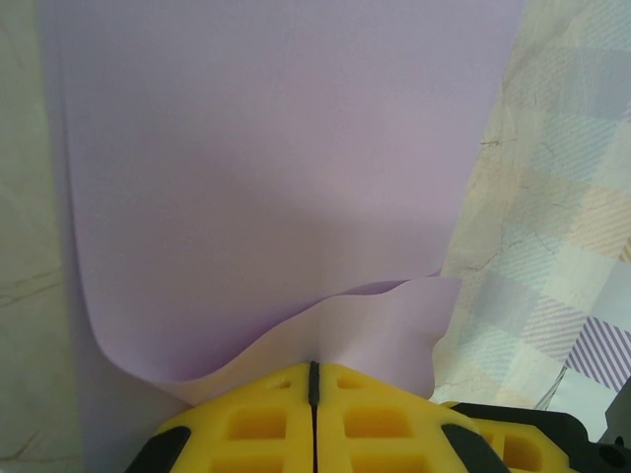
Let me check the distance from point (278, 278) to point (390, 198). (Unit: m) Answer: around 0.034 m
Along the viewing direction, how far away is point (580, 110)? (Unit: m) Answer: around 0.159 m
Is the distance from the camera to point (223, 192) smaller than the distance from the camera to point (311, 363)? Answer: yes
which one closer to camera, point (390, 198) or point (226, 308)? Answer: point (226, 308)
Check whether the distance from the camera to point (334, 203) is below 0.17 m. Answer: yes
What's the camera depth reading for point (278, 278)? (Unit: m) Answer: around 0.074 m
